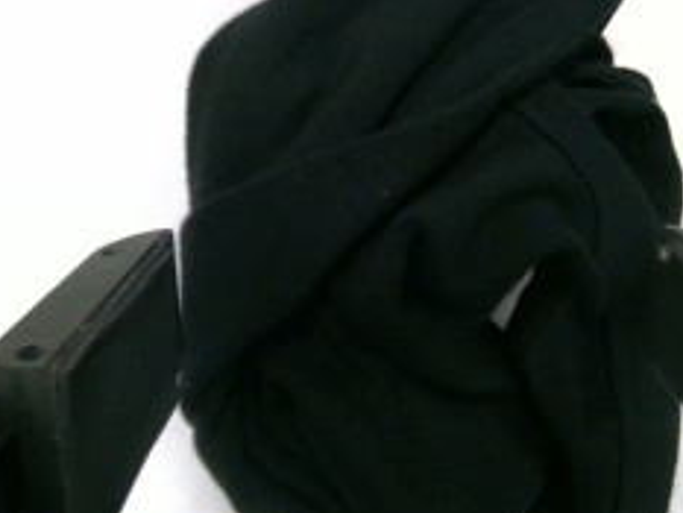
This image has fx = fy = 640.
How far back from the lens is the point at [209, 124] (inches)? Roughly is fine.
6 inches

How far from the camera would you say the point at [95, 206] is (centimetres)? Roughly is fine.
21 centimetres

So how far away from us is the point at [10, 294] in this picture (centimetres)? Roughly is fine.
20 centimetres

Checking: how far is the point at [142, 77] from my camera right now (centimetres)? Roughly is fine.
22 centimetres

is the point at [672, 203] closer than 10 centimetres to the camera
no

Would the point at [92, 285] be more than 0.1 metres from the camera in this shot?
no

